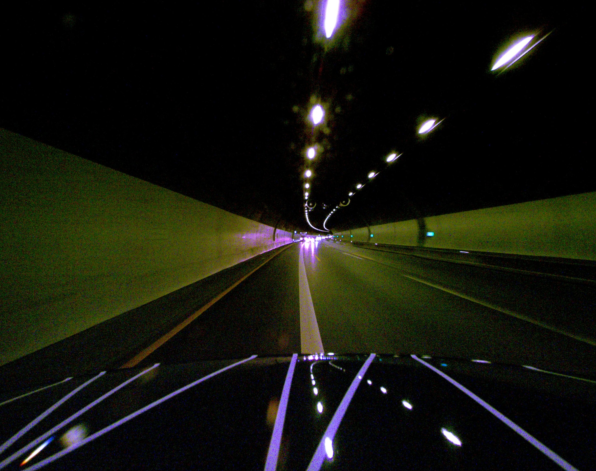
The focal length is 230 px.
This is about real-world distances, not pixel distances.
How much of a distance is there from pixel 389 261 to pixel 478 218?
768cm

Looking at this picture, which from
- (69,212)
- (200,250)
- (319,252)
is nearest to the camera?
(69,212)

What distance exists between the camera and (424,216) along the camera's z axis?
2314cm

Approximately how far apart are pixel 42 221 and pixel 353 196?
32779mm

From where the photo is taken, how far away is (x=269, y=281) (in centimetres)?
878

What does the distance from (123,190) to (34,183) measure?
1.66m

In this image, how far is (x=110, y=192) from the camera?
184 inches

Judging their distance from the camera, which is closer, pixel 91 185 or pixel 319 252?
pixel 91 185

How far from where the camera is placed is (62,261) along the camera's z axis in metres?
3.84

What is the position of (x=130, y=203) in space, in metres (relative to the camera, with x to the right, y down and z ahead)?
(-3.85, -0.73, 5.27)

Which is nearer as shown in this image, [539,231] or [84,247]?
[84,247]

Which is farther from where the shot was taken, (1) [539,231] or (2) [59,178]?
(1) [539,231]

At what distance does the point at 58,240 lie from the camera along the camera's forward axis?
3773mm

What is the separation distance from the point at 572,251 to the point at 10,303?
18430 millimetres

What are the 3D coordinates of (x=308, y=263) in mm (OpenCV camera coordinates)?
(683, 1768, 14289)

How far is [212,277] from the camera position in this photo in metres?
9.84

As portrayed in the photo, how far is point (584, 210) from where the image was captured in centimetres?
1040

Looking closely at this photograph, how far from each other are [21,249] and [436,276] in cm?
1140

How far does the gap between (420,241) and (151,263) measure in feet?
82.4

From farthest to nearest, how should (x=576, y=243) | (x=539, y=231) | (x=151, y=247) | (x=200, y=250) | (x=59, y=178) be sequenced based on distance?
1. (x=539, y=231)
2. (x=576, y=243)
3. (x=200, y=250)
4. (x=151, y=247)
5. (x=59, y=178)

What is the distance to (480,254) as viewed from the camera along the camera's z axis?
16.1 metres

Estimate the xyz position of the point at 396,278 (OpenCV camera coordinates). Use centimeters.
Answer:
(390, 171, 911)

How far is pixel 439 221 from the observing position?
21117 mm
